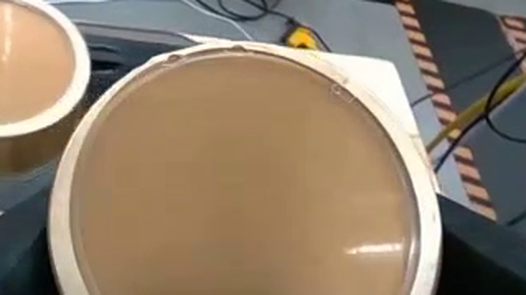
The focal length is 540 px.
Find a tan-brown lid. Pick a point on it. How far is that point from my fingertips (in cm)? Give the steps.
Where the fingertips would meet: pixel (240, 204), depth ≈ 10.9 cm
Tan-brown lid: pixel (241, 198), depth ≈ 8.5 cm
Forward = object depth - fingertip depth = 8.5 - 10.9 = -2.4 cm
Right of the fingertips ≈ -0.2 cm
Down from the fingertips ≈ -0.5 cm
Distance = √(forward² + right² + down²) = √((-2.4)² + (-0.2)² + (-0.5)²) = 2.5 cm
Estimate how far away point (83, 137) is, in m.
0.083
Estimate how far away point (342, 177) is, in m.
0.085
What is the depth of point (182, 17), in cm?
158.0
